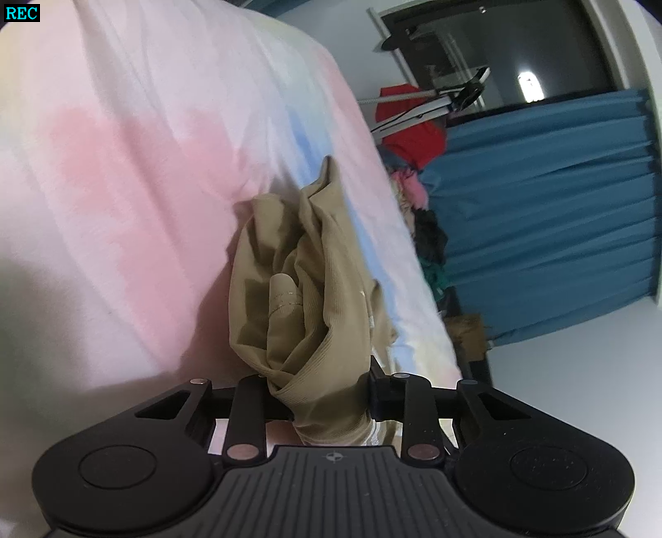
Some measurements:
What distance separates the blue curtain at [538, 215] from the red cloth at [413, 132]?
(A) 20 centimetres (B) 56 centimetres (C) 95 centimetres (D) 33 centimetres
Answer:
C
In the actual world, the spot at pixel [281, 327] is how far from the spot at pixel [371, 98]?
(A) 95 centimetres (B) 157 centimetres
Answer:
B
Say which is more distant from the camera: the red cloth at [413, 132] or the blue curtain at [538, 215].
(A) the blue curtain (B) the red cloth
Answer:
A
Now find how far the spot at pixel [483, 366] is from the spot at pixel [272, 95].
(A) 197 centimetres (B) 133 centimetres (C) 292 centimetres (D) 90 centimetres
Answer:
A
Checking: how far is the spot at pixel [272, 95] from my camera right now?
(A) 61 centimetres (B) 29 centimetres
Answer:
B
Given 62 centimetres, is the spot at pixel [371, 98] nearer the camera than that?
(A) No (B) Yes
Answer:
A
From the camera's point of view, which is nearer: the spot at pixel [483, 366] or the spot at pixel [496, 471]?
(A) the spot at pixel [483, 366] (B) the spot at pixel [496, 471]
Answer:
B
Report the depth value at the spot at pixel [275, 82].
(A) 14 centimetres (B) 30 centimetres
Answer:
B
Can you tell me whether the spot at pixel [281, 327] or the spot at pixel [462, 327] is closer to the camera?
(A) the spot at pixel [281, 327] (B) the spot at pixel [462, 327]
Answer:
A
